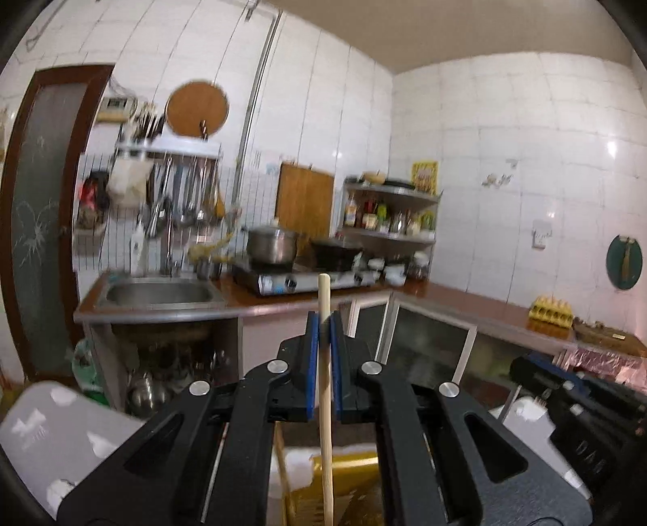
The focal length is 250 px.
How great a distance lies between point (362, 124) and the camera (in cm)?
185.6

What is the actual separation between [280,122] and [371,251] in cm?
122.0

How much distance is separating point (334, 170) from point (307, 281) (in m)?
0.99

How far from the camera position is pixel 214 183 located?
1208mm

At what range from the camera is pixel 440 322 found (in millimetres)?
1191

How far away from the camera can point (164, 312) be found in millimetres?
680

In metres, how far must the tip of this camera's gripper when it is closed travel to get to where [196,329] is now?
0.90

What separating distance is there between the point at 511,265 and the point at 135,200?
220.8 cm

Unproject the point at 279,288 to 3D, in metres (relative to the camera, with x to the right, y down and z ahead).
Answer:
(-0.181, 0.126, 1.013)

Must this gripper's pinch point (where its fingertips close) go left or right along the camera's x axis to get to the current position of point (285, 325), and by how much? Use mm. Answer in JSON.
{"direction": "left", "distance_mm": 165}

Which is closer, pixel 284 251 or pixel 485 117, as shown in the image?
pixel 284 251

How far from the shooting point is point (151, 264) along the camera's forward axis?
1.09m

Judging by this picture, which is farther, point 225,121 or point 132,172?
point 225,121

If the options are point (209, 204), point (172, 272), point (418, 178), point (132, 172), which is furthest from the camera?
point (418, 178)

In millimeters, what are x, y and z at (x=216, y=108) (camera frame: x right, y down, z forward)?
(-598, -840, 1130)

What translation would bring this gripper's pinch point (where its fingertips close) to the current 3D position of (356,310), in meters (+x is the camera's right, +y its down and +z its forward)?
(0.170, 0.234, 1.133)

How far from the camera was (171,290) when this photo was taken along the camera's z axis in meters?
0.91

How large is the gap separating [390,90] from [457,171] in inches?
44.99

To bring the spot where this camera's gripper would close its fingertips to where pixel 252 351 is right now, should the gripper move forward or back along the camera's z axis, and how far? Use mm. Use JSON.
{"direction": "forward", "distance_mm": 827}

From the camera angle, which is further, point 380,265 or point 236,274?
point 380,265

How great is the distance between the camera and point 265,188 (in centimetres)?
144.9

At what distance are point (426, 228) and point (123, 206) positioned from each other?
193.8 cm

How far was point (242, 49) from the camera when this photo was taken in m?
1.12

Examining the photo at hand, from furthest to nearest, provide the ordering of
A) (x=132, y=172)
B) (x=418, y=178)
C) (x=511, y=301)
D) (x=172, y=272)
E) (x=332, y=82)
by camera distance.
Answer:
(x=418, y=178), (x=332, y=82), (x=511, y=301), (x=172, y=272), (x=132, y=172)

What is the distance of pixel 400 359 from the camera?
141.1cm

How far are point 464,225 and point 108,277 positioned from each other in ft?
7.19

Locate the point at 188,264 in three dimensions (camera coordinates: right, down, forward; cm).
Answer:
(-70.7, 3.2, 117.9)
